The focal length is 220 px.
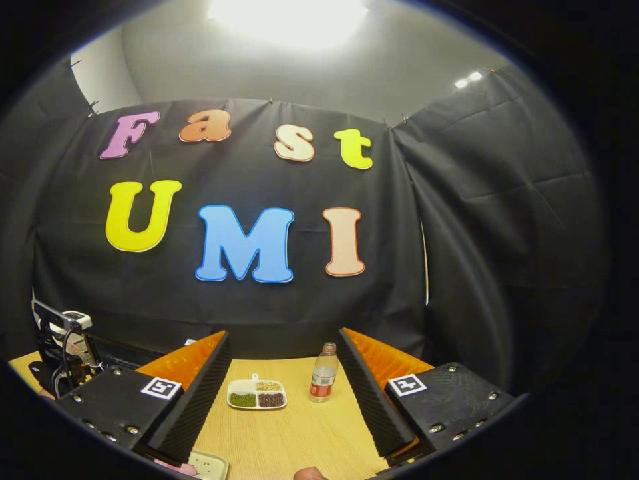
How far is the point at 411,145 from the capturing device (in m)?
1.005

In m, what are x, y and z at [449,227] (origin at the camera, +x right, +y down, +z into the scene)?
(0.578, -0.066, 0.807)

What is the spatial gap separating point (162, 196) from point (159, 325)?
1.744 ft

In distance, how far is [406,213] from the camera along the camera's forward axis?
94.3 centimetres

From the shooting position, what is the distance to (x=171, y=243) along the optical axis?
1.939 ft

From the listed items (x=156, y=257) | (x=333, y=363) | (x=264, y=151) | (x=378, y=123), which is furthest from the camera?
(x=378, y=123)

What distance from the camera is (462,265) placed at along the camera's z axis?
0.723 metres

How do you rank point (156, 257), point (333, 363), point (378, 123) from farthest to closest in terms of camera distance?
point (378, 123) > point (156, 257) > point (333, 363)

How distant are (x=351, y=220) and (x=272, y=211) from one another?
31.9cm

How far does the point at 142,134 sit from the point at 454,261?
4.909 ft

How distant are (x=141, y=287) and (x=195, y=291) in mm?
212

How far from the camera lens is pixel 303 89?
1.260m

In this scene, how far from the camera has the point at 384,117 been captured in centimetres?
129.4

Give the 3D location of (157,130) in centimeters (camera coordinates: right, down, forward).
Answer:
(-69.2, -58.1, 62.3)

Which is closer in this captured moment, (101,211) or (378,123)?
(101,211)

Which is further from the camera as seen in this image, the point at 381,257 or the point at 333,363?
the point at 381,257

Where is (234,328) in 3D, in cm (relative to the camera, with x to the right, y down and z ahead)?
(-27.7, 34.3, 62.4)

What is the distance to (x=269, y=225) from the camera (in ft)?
2.377

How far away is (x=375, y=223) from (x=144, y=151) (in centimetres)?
106.1

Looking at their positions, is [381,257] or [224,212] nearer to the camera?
[224,212]

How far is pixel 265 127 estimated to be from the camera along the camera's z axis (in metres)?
0.820

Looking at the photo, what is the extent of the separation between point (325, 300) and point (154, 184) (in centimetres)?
81.8

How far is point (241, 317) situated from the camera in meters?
0.639
